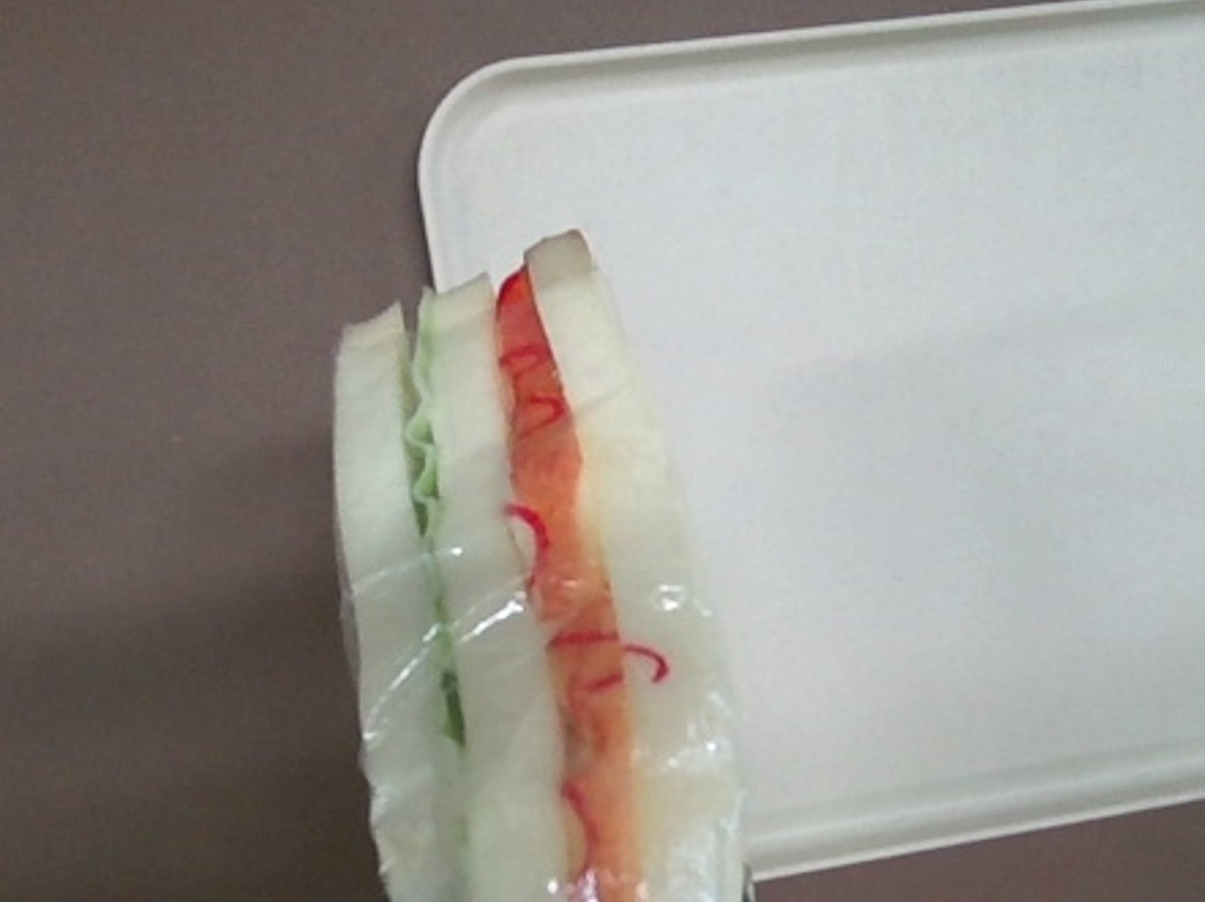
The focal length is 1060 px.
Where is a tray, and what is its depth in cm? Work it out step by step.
Pixel: (1061, 401)
Opposite edges: (966, 15), (1050, 823)
Size in the image = √((1050 − 966)² + (823 − 15)²) = 812 px
Real size ≈ 27.1 cm
Distance from the camera = focal length × real size / size in the image = 1060 × 27.1 / 812 = 35.4 cm
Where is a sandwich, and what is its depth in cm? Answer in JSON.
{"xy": [532, 698], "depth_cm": 13.3}
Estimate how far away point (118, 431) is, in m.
0.322
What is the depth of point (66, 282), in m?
0.314
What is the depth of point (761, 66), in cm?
32.5
